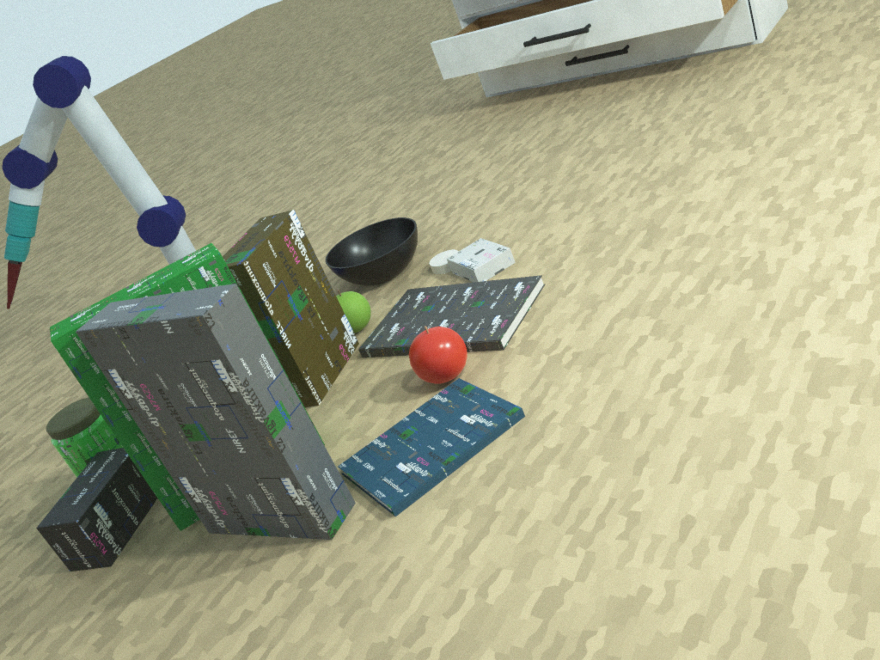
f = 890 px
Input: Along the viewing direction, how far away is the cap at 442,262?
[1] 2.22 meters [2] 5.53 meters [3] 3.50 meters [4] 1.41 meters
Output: 4
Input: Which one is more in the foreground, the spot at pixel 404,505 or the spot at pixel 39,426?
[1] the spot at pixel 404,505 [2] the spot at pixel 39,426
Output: 1
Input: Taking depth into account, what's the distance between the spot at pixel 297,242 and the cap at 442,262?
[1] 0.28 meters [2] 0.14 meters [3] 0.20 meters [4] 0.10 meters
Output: 1
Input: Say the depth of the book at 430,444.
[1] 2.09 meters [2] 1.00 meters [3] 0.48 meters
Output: 2
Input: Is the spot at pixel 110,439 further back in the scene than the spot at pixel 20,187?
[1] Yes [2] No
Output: 2
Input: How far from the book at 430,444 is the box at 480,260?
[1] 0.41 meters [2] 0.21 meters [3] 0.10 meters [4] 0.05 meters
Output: 1
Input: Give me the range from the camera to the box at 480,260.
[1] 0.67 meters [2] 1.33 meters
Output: 2
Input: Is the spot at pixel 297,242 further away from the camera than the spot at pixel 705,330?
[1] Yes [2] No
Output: 1
